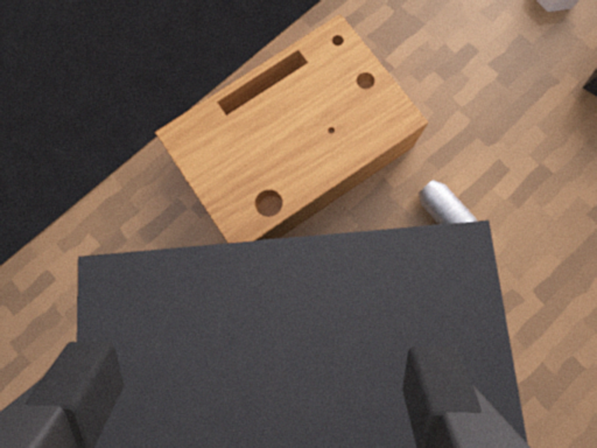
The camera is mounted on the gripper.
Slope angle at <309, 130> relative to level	0 degrees
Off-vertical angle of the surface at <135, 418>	90 degrees
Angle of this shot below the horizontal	79 degrees
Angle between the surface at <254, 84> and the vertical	1 degree
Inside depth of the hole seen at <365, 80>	1 cm
